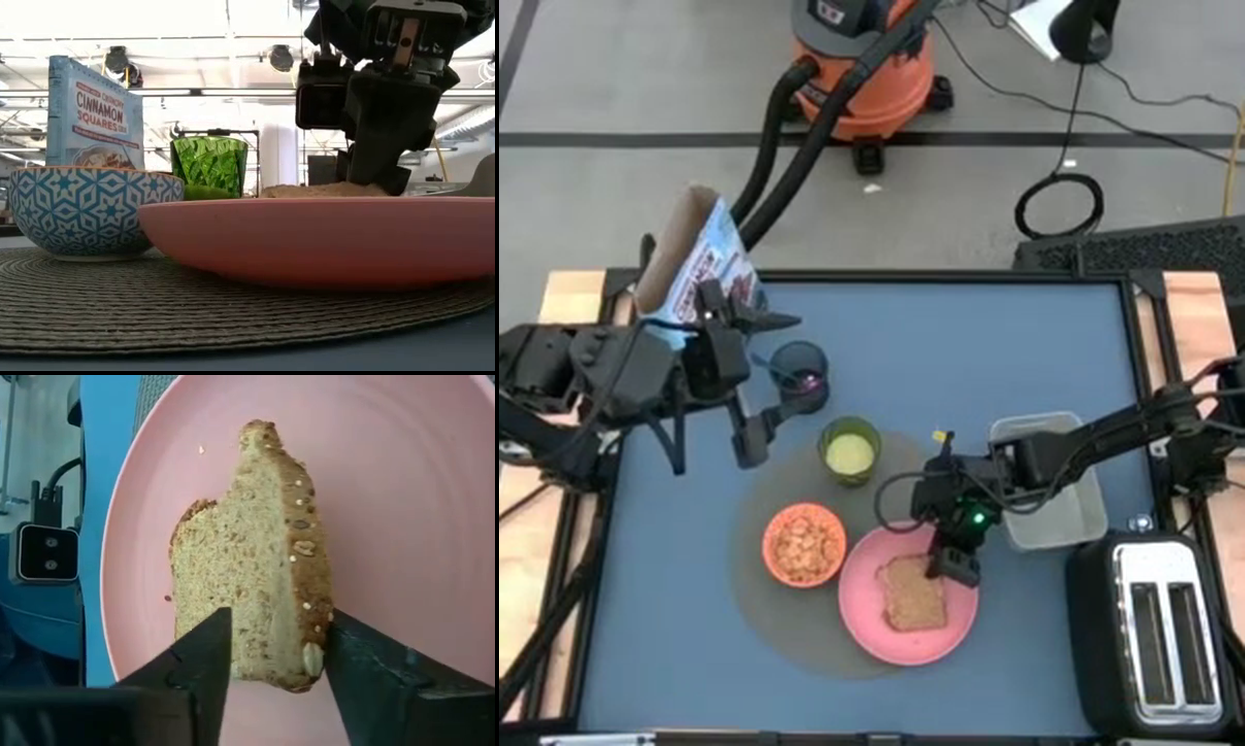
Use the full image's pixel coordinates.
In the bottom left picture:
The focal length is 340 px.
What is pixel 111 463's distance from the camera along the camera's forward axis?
0.864 feet

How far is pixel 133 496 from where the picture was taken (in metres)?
0.195

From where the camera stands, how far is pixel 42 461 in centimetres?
247.8

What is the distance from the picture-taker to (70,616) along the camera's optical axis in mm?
560

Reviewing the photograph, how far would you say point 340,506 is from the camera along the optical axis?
5.16 inches

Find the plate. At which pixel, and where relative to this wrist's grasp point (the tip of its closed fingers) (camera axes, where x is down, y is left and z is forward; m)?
[427,530], offset (-0.029, -0.050, 0.001)

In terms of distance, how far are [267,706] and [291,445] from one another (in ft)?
0.380

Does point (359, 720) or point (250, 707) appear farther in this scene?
point (250, 707)

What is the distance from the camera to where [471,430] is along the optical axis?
0.295ft

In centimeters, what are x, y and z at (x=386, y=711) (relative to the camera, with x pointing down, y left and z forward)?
(3.0, -2.8, 6.6)

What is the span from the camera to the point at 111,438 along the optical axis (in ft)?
0.873

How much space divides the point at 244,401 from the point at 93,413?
198 millimetres

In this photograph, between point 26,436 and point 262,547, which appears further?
point 26,436

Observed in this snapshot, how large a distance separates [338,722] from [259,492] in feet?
0.298

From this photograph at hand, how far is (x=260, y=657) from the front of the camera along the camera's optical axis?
0.104 metres

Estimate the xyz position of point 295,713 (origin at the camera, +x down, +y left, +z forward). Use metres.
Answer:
(0.064, -0.020, 0.138)

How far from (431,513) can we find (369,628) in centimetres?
4.9
